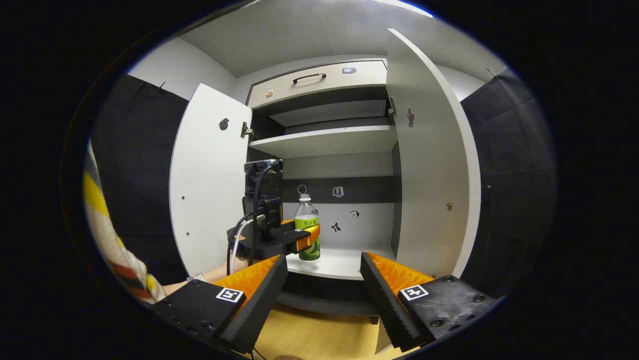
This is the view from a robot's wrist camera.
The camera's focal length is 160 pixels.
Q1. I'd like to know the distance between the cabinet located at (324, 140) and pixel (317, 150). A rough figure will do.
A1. 122 millimetres or so.

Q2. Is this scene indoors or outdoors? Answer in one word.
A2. Indoors

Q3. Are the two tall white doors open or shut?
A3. Both are open

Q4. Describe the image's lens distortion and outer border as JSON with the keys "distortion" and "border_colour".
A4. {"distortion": "fisheye", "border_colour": "black"}

